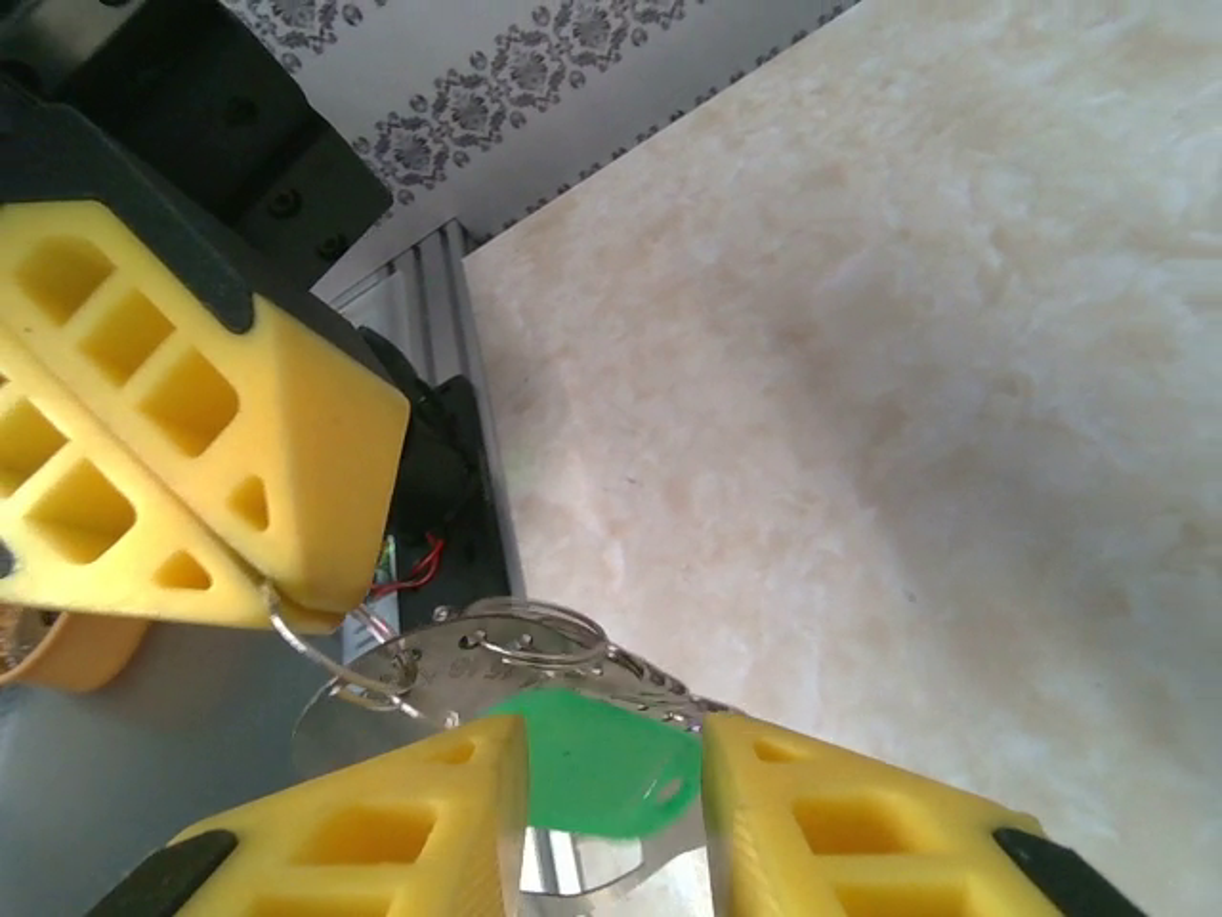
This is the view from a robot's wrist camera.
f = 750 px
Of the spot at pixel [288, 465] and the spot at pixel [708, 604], the spot at pixel [288, 465] is higher.
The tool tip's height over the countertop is 22.6 centimetres.
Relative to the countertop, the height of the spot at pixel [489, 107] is 6.3 centimetres.
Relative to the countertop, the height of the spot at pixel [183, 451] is 27.0 centimetres.
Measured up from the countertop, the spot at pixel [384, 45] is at 14.5 centimetres.
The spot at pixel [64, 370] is 28.2 centimetres above the countertop.
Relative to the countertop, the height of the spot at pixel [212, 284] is 27.9 centimetres.
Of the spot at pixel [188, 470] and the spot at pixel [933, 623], the spot at pixel [933, 623] is lower.
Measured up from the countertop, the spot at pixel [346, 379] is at 25.9 centimetres.
